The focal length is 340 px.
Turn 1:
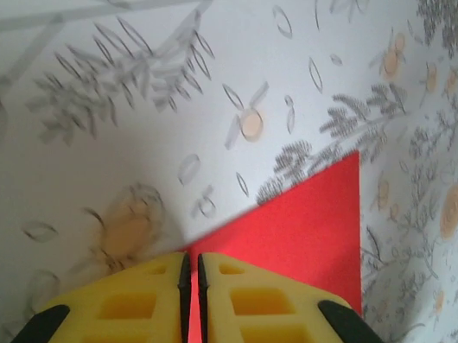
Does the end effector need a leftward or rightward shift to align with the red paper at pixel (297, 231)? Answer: right
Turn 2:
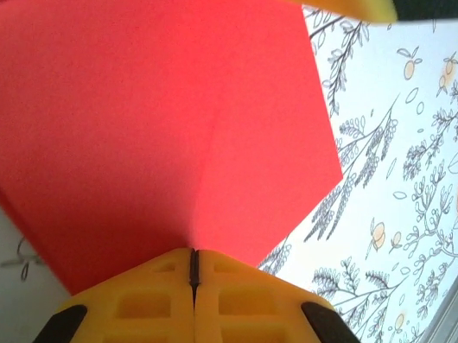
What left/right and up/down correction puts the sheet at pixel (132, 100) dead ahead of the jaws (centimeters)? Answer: left 1.4, then up 4.7
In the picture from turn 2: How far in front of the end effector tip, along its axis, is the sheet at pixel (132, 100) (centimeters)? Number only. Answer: 0.5
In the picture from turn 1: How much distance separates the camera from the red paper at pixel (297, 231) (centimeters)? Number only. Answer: 12.6
